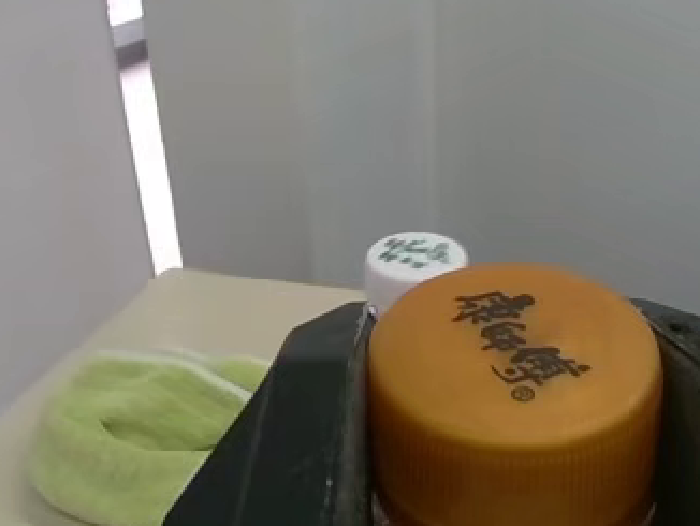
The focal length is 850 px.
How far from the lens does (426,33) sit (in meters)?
1.05

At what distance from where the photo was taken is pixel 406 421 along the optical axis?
0.08 m

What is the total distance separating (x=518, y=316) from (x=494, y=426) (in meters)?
0.02

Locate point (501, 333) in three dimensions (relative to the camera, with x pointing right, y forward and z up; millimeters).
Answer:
(15, 84, -7)

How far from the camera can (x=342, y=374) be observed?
7.6 centimetres

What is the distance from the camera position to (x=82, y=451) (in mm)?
564

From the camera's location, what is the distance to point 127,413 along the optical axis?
1.952ft

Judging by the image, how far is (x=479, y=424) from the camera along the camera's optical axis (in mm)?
74

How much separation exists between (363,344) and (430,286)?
0.037 feet

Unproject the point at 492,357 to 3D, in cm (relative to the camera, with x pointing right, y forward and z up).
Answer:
(1.4, 8.1, -0.9)

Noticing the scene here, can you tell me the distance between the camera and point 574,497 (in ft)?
0.24

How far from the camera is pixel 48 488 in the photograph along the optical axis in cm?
56.9

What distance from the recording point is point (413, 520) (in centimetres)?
8.0

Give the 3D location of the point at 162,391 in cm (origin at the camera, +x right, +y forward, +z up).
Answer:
(-13.0, 60.9, -9.0)
